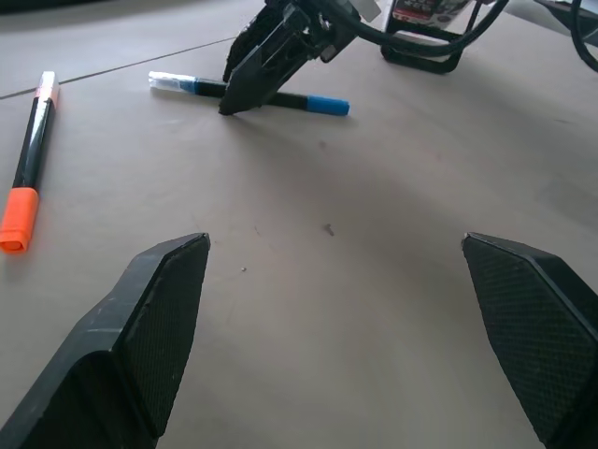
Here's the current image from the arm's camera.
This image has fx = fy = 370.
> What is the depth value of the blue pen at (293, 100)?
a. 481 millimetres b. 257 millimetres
b. 257 millimetres
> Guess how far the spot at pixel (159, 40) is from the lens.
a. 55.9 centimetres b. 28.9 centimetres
b. 28.9 centimetres
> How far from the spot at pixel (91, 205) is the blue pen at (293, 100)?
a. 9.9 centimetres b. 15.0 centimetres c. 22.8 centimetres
b. 15.0 centimetres
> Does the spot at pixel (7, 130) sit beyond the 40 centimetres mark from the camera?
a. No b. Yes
a. No
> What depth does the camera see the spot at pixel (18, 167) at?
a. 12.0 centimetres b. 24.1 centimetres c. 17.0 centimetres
c. 17.0 centimetres
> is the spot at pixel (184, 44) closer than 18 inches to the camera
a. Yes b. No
a. Yes
